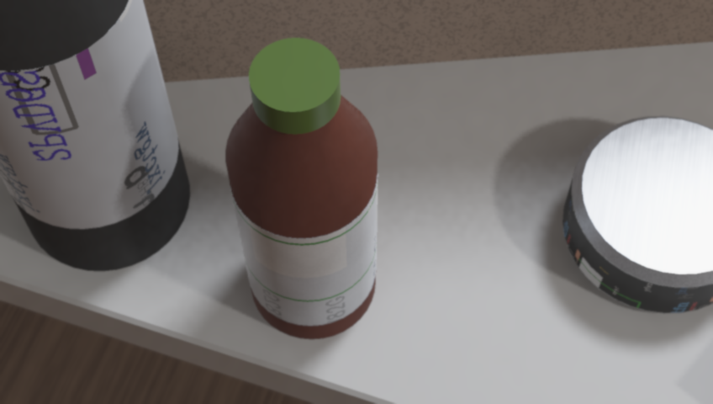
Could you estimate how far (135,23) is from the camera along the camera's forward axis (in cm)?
41.4

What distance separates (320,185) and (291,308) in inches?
3.55

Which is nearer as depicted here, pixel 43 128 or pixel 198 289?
pixel 43 128

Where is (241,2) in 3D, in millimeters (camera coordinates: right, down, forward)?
(-52, -90, 523)

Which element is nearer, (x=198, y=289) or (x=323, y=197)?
(x=323, y=197)

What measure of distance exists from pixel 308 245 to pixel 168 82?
0.18 meters

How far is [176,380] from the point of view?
1164 millimetres

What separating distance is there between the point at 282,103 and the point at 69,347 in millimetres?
870

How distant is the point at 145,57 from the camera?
1.420 ft

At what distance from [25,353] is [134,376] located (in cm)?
11.6

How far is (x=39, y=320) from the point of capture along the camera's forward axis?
1198 millimetres

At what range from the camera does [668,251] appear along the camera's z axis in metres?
0.48

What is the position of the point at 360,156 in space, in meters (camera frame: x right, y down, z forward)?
(0.001, -0.016, 0.409)

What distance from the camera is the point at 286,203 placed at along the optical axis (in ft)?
1.33

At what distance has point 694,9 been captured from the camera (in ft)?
1.82

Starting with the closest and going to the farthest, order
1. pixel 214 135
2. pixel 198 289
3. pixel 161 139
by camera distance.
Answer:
pixel 161 139 < pixel 198 289 < pixel 214 135

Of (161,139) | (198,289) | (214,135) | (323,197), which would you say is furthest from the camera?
(214,135)

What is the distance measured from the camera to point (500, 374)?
1.616 ft

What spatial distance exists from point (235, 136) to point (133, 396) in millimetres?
794

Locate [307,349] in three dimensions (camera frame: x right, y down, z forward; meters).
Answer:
(-0.021, 0.064, 0.499)

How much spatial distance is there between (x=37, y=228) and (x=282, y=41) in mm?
171

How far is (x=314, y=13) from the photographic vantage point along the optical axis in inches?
21.02

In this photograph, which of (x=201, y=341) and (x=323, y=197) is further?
(x=201, y=341)
